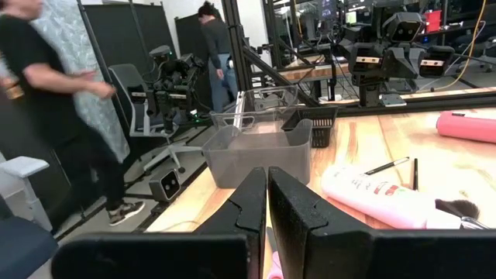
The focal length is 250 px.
The end effector points straight at the bottle at (401, 208) after shifting 7 in to the right and 5 in down.
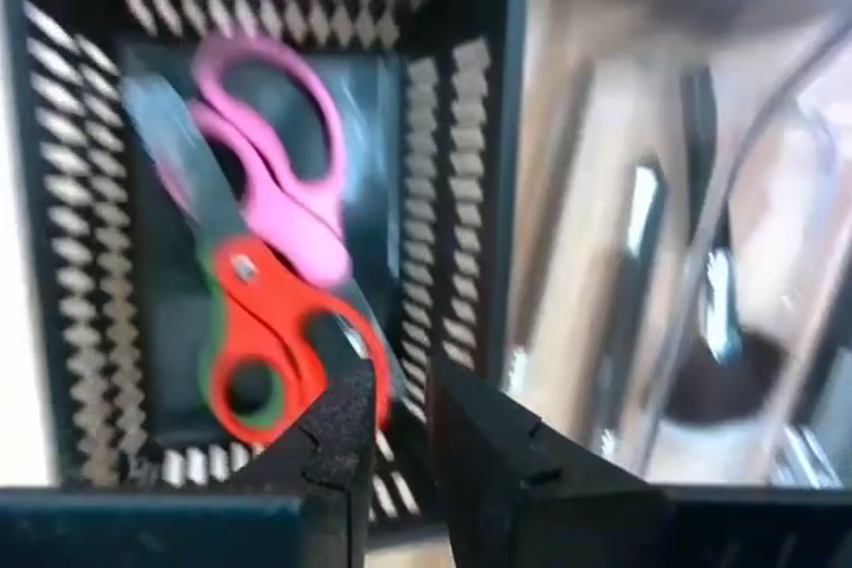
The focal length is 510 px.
The end effector points straight at the pink plastic-handled scissors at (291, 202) after shifting 1 in to the left and 1 in up.
